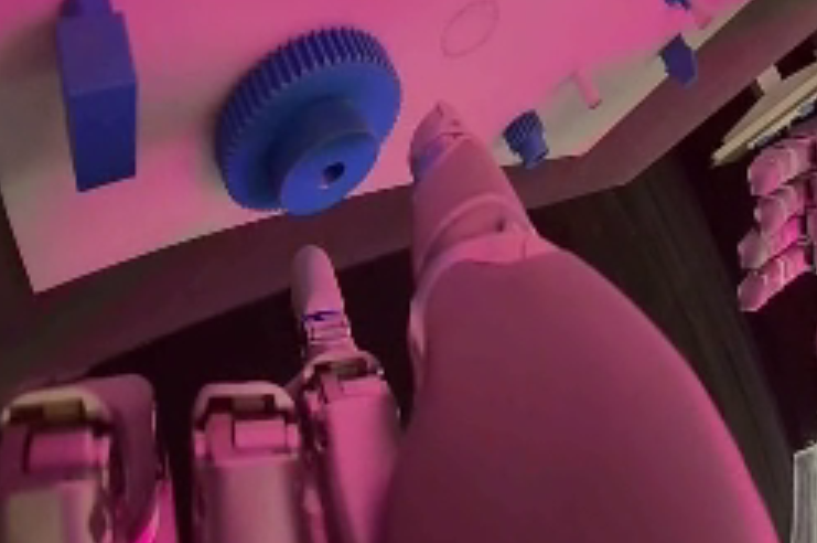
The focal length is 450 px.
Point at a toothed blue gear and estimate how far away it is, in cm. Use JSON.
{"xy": [315, 110], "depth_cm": 11.7}
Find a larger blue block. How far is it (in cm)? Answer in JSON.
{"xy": [90, 41], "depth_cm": 5.6}
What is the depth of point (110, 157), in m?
0.066
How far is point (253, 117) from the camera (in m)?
0.108
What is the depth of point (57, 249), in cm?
11.0
